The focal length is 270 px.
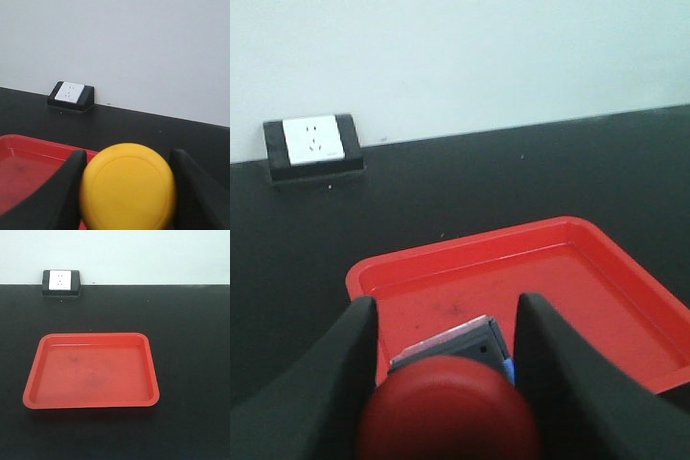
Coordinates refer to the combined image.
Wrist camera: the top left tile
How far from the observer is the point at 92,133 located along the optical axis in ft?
2.634

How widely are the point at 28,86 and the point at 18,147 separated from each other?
46.7 centimetres

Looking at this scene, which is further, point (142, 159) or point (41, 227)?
point (142, 159)

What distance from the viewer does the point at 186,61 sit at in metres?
0.848

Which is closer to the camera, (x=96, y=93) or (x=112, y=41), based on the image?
(x=112, y=41)

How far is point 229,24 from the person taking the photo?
0.764m

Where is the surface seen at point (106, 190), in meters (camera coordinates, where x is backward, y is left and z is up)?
(-0.102, 0.003, -0.028)

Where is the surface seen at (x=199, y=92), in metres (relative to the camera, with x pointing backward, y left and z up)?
(-0.872, -0.281, 0.073)

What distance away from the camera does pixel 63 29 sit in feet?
3.144

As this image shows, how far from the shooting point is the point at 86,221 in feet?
0.338

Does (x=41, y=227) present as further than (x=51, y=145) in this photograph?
No

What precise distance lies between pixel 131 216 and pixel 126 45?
0.846 metres

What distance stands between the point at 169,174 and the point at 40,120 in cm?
80.8

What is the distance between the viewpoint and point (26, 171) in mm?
623

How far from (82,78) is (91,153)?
1.419ft

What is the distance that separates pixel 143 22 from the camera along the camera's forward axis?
849 mm

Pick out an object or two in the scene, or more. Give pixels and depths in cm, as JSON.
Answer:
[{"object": "yellow-capped switch", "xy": [128, 193], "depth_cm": 10.1}]

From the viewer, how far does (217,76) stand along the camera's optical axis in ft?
2.733
